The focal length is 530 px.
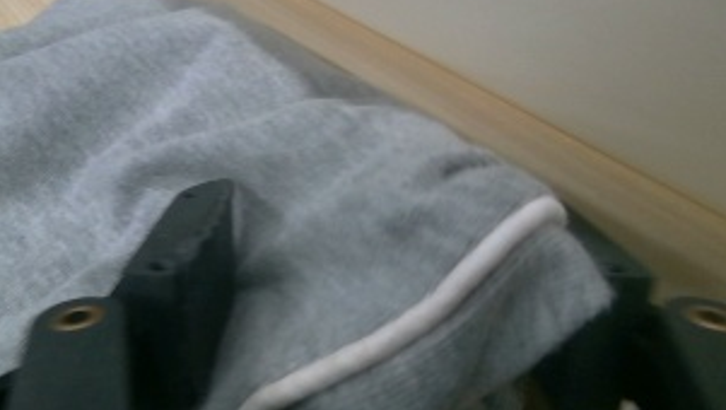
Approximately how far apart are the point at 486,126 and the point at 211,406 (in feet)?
0.30

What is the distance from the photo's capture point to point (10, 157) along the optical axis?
121 mm

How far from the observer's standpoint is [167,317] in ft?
0.22

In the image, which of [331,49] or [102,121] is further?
[331,49]

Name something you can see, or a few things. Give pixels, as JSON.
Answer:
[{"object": "white cord", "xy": [406, 329]}]

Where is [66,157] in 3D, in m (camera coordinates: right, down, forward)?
(-0.073, -0.011, 0.122)

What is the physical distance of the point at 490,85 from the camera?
0.14m

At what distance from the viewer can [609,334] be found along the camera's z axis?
0.07m

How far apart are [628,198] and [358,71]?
7.7 cm

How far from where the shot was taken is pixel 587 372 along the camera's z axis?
0.240 ft

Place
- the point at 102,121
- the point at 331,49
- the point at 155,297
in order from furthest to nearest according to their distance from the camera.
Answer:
the point at 331,49 → the point at 102,121 → the point at 155,297

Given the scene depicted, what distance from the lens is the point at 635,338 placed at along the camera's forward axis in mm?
71

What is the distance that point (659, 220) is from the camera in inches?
4.42

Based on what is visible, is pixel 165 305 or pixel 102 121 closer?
pixel 165 305

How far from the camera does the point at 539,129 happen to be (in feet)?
0.42

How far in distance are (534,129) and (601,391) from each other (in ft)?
0.23

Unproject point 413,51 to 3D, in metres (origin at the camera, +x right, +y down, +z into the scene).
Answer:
(0.014, -0.044, 0.151)

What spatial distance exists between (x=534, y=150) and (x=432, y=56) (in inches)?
1.60
